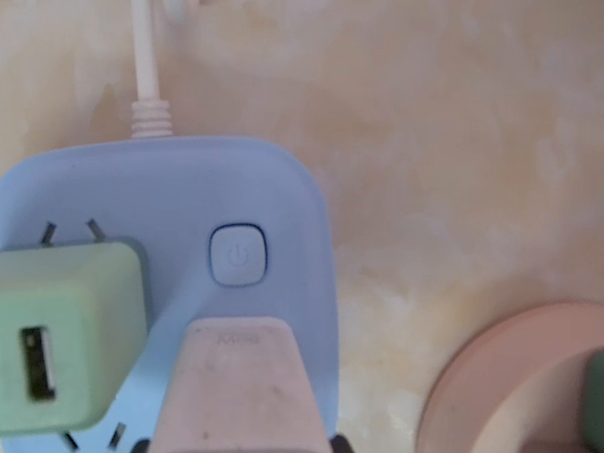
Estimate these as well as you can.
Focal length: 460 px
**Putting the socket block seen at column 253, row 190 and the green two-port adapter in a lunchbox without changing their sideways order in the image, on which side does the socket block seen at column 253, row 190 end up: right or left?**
right

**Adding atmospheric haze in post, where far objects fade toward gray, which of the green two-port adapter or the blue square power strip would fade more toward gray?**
the blue square power strip

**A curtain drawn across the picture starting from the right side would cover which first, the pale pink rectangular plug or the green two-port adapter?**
the pale pink rectangular plug

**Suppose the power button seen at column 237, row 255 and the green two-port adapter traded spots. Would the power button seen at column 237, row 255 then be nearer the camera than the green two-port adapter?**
yes

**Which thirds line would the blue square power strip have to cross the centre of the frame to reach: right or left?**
right

